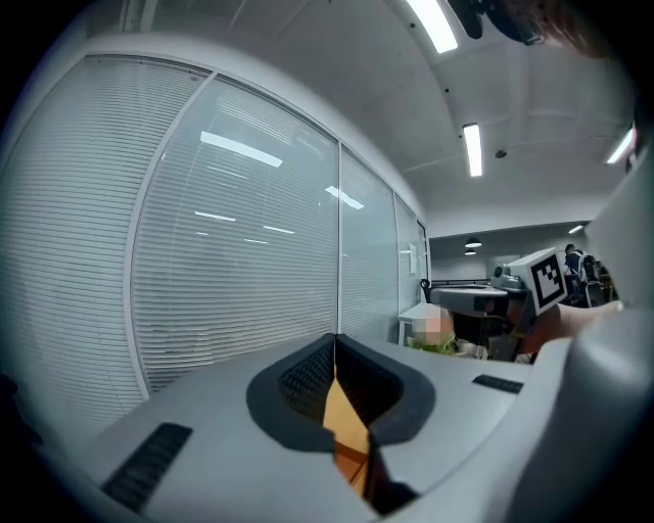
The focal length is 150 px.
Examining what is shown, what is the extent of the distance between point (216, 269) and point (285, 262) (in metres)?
0.335

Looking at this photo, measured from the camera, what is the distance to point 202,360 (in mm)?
474

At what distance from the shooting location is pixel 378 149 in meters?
1.768

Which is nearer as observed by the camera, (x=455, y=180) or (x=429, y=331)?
(x=429, y=331)

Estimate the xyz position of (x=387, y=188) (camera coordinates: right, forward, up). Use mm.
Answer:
(754, 1791, 916)

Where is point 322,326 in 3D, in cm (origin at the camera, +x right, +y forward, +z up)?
(-3.9, 92.5, -41.7)

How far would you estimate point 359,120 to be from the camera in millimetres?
1511

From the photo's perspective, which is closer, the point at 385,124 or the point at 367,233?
the point at 367,233

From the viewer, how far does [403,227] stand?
6.674 feet

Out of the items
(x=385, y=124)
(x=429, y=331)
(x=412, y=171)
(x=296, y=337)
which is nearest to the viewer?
(x=429, y=331)

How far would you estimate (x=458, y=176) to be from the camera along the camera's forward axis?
2.734 metres

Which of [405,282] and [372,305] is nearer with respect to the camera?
[372,305]

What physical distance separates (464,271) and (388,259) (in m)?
3.134

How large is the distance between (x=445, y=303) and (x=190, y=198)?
2.782 feet

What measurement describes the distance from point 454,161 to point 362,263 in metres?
3.346

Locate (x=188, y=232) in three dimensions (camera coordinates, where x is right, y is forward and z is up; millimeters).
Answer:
(-558, 487, 111)

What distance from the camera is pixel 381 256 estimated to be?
4.896 feet

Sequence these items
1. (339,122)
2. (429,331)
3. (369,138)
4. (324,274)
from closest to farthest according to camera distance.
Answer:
(429,331) < (324,274) < (339,122) < (369,138)

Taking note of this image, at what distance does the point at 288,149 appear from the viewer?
2.695ft

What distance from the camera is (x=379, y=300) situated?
1416 millimetres

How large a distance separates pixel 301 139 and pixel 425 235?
11.453 feet

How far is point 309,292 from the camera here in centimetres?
87.4

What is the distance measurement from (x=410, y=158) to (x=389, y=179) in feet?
4.888
